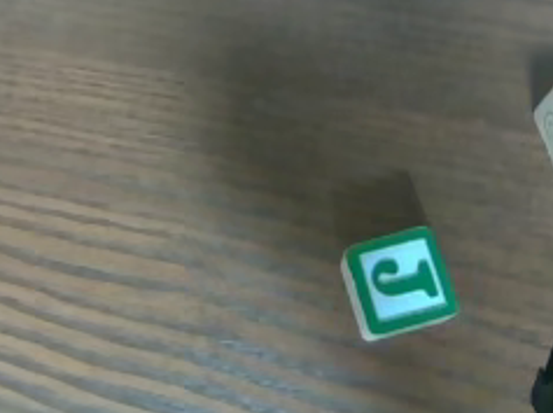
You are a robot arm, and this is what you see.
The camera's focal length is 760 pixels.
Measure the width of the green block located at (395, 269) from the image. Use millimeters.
~32 mm.
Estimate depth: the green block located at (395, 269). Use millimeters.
~249 mm.
